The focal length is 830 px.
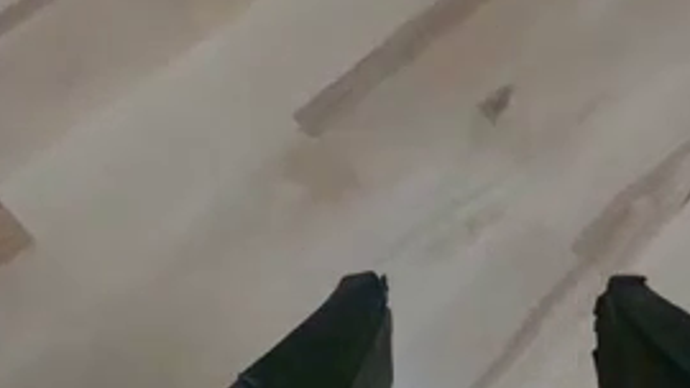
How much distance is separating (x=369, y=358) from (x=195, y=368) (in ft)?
0.70

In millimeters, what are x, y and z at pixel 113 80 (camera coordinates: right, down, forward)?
(-83, -41, 306)

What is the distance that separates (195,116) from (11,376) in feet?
0.35

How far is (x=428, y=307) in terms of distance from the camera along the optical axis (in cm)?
30.4

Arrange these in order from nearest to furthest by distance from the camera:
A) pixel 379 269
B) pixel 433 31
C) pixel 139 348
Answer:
pixel 139 348 → pixel 379 269 → pixel 433 31

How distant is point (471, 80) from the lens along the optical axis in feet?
1.08

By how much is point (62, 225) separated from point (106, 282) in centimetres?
2.4

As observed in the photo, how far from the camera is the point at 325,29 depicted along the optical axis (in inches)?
12.83

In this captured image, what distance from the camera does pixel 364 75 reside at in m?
0.32

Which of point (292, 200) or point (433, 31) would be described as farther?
point (433, 31)

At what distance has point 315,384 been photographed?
7.5 centimetres

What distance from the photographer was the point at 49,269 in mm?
286

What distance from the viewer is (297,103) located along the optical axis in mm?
316

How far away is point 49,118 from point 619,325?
24.9 cm

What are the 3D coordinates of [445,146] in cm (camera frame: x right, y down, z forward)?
(4.0, -1.9, 32.2)

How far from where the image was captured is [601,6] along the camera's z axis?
1.152 feet

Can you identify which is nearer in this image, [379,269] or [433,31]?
[379,269]

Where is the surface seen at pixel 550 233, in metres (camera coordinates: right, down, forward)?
(0.081, 0.015, 0.319)

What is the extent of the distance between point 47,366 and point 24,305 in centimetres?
2.2

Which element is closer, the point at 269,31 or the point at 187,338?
the point at 187,338

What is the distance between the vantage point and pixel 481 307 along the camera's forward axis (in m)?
0.31

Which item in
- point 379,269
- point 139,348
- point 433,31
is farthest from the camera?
point 433,31

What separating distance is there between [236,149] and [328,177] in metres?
0.04
